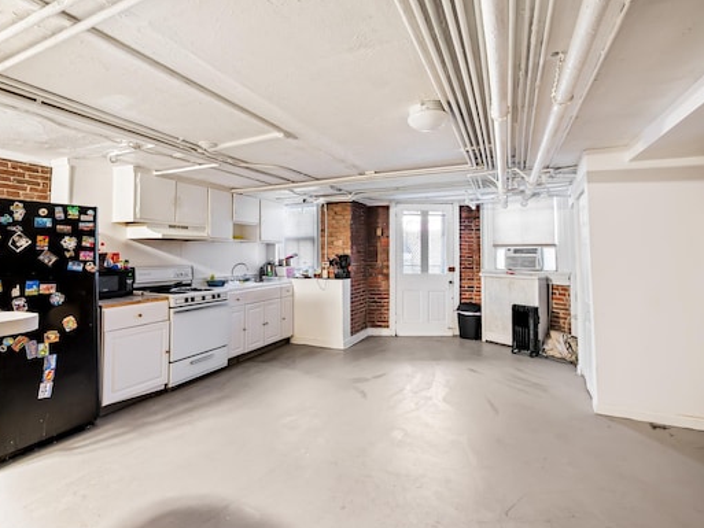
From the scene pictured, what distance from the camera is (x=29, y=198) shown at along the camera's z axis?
3.20m

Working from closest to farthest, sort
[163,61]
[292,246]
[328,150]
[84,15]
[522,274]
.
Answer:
[84,15] → [163,61] → [328,150] → [522,274] → [292,246]

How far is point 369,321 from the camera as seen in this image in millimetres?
6243

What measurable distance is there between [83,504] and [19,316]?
3.82ft

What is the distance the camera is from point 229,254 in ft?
17.5

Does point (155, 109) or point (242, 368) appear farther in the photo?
point (242, 368)

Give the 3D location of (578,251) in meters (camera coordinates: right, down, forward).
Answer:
(2.48, -0.14, 4.15)

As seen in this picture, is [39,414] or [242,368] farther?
[242,368]

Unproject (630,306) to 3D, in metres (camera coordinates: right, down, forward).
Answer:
(2.35, 0.36, 3.21)

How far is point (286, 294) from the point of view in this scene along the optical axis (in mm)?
5422

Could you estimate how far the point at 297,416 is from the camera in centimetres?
306

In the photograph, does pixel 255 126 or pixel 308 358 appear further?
pixel 308 358

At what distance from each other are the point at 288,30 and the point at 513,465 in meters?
2.83

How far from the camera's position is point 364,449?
8.42 feet

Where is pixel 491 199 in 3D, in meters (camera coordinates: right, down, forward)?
(2.09, -0.97, 5.59)

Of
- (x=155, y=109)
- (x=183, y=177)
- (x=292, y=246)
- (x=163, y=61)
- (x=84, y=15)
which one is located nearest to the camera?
(x=84, y=15)

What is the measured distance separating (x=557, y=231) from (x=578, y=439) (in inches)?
136

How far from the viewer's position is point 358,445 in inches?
103

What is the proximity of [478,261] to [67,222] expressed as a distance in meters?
5.48

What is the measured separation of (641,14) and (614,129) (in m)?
1.53

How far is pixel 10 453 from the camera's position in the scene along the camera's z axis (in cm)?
227

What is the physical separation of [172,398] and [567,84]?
150 inches

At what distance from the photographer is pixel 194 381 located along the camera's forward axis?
3785 mm
